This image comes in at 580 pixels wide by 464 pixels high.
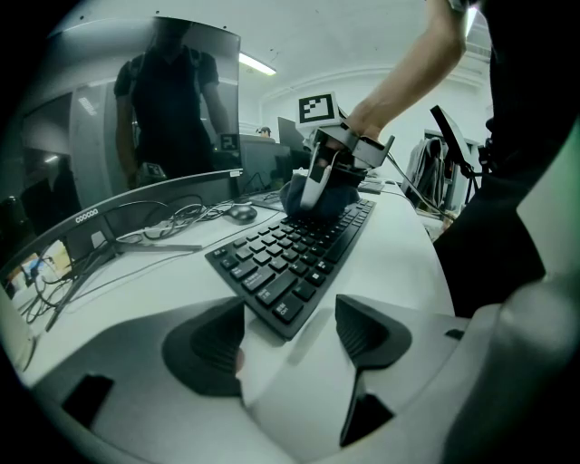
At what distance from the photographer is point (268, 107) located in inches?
107.78

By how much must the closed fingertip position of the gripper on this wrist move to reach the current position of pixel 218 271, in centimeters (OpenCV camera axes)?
(-8.0, -1.3, 1.4)

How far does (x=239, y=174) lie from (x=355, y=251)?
0.283 m

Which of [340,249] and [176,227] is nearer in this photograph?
[340,249]

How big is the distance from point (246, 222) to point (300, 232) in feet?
0.516

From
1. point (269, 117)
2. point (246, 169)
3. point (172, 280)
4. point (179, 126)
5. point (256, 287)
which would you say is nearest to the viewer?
point (256, 287)

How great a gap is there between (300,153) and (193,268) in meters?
0.981

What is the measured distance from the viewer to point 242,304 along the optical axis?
8.0 centimetres

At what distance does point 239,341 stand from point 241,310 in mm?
27

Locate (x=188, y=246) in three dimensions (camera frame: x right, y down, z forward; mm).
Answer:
(-171, 27, 197)

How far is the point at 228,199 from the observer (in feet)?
1.513

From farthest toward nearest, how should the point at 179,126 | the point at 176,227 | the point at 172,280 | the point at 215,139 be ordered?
the point at 176,227 > the point at 215,139 > the point at 179,126 > the point at 172,280

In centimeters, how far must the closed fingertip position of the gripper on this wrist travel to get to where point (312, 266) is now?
3.5

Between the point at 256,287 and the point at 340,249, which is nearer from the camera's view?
the point at 256,287

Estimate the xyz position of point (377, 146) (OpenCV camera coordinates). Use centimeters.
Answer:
(13.2, -12.9, 16.9)

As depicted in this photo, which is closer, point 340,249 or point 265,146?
point 340,249

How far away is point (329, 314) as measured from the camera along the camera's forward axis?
0.108 m

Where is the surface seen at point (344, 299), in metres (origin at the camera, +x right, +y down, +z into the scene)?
(0.033, 0.042, 0.076)

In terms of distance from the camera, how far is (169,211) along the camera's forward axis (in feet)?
1.039

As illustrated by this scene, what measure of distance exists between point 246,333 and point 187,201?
16.40 inches

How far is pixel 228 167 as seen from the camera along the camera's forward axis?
26.6 cm

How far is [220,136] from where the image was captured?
0.776 feet

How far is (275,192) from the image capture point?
563 millimetres

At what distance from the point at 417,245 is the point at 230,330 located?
0.980ft

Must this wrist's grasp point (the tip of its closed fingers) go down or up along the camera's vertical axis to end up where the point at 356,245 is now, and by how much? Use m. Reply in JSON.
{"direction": "up", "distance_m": 0.030}

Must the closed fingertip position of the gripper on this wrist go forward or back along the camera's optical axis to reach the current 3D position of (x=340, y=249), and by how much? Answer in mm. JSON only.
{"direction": "forward", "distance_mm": 54}

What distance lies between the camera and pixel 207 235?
0.250m
